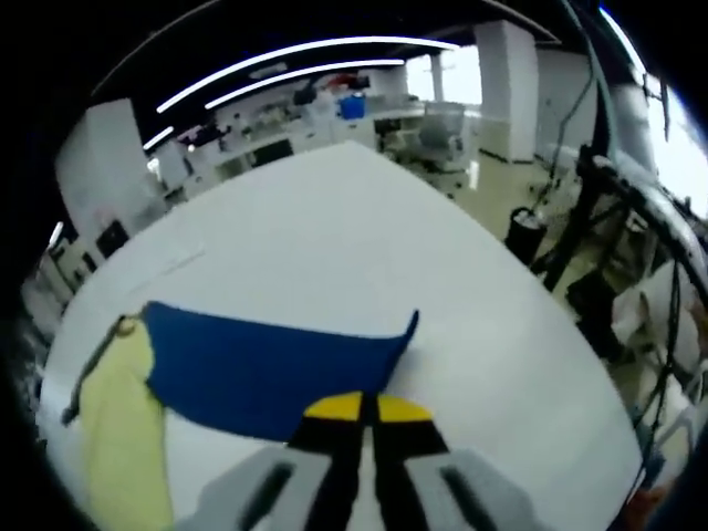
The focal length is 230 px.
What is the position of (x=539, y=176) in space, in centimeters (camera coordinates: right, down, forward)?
(256.1, -161.6, 238.9)

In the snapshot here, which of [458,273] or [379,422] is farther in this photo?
[458,273]

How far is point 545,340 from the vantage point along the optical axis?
0.161 m

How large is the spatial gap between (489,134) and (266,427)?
3689 millimetres

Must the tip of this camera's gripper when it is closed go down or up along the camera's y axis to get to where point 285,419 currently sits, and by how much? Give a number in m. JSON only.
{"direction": "down", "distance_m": 0.047}

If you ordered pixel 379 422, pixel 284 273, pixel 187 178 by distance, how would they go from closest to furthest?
pixel 379 422 < pixel 284 273 < pixel 187 178

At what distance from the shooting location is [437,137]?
72.78 inches

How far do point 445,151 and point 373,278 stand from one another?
2.074m

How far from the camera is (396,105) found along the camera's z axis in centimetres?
374.3

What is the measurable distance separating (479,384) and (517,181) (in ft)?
10.229

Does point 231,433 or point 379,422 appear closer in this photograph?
point 379,422

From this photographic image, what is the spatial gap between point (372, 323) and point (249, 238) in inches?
11.37

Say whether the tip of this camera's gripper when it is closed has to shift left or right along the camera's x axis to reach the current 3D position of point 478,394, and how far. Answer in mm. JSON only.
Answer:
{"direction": "right", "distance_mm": 75}

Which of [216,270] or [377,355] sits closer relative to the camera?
[377,355]

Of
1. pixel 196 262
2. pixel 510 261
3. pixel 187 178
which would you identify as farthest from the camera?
pixel 187 178

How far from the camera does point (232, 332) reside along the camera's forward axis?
0.219m

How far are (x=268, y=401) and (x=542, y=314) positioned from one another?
0.264 m

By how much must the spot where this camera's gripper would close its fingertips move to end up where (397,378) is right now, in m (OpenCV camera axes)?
(0.015, 0.016, 0.041)

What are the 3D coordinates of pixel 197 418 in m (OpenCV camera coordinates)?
(-0.157, 0.125, 0.151)

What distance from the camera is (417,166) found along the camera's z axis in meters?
2.523

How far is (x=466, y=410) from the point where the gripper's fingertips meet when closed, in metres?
0.073

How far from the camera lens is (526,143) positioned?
2603 mm

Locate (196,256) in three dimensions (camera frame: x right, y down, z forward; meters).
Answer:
(-0.332, -0.061, 0.371)

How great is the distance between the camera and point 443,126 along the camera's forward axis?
1774 millimetres

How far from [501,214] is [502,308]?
2.015 meters

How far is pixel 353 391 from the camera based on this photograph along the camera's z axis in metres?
0.156

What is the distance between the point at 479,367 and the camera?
16.1 cm
